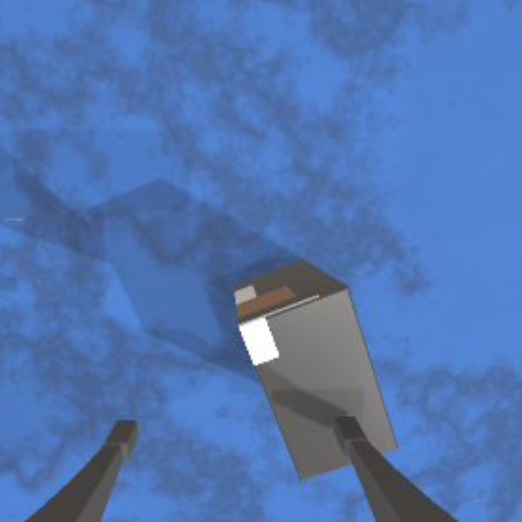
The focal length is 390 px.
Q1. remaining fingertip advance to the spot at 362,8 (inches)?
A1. 3.5 in

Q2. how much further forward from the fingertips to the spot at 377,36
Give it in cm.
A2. 8.9 cm

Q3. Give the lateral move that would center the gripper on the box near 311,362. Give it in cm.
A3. right: 2.9 cm

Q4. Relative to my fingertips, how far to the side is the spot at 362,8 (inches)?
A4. right: 2.5 in

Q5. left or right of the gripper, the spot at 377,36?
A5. right

